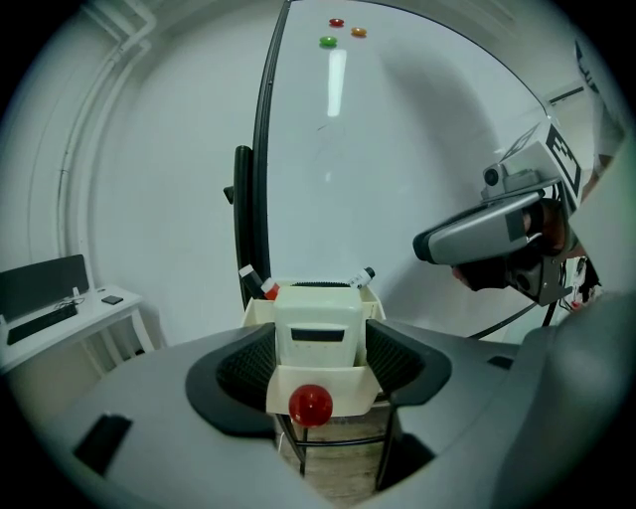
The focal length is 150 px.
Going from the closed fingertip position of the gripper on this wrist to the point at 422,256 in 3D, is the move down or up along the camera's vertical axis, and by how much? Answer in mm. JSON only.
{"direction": "up", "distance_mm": 49}

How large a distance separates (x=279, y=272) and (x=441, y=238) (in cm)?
17.3

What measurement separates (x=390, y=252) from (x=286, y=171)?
0.163 m

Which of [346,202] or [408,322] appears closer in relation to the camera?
[346,202]

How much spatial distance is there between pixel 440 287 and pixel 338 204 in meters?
0.198

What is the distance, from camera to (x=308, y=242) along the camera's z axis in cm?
18.1

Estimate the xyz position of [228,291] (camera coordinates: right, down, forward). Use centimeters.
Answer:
(-13.2, 6.0, 19.3)

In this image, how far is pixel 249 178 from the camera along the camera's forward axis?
16.2cm

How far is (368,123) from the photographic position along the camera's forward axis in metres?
0.155

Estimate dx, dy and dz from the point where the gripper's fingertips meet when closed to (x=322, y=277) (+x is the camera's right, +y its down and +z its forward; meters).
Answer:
(-0.004, -0.019, 0.078)

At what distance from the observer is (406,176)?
0.541ft

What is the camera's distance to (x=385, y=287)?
0.189 m

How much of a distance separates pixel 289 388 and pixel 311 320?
6.4 cm

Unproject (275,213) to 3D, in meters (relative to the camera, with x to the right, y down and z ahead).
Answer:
(-0.053, -0.046, 0.176)

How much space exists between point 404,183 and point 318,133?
126mm

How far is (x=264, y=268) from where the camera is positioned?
0.183 metres

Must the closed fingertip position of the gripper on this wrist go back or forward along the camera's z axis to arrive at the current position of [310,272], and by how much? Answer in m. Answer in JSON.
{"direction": "forward", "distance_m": 0.078}

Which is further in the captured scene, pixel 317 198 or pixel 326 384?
pixel 317 198

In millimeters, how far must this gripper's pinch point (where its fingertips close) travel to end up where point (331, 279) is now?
80

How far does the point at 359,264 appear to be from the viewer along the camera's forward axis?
7.26 inches

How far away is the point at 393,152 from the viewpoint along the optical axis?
0.160 meters

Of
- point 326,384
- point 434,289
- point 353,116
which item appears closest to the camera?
point 326,384

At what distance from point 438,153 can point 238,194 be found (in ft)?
0.901

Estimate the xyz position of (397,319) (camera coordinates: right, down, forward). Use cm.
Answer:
(11.6, 10.3, 19.7)

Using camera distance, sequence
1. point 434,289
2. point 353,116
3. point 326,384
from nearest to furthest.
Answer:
point 326,384 → point 353,116 → point 434,289

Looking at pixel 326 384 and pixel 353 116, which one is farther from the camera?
pixel 353 116

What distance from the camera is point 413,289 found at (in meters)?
0.189
